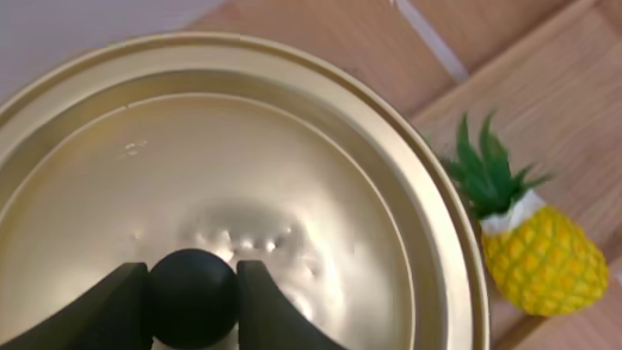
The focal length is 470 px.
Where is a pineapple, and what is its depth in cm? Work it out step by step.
Pixel: (548, 270)
Edges: (457, 141), (577, 309)
Span in the image = sqrt((577 - 457)^2 + (309 - 141)^2) = 206 px
Actual span ≈ 11.4 cm
Distance = focal length * actual span / span in the image = 470 * 11.4 / 206 = 26.0 cm
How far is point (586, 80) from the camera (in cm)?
33.8
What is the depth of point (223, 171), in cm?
14.9
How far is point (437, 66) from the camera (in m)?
0.339
